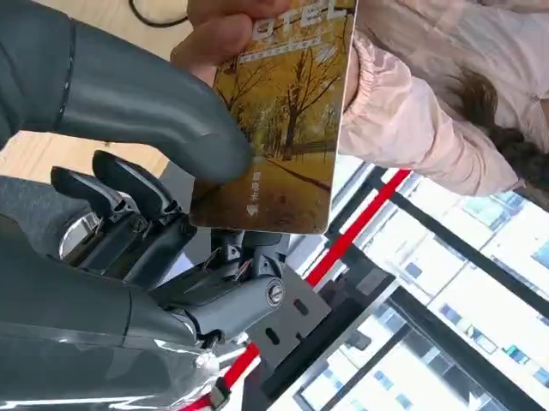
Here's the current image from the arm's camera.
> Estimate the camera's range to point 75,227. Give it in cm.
147.1cm
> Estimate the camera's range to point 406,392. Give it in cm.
300.7cm
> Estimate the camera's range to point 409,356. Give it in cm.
303.9cm
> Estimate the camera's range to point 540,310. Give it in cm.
261.0cm
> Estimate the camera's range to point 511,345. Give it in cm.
270.1cm
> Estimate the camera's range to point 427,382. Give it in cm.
294.6cm
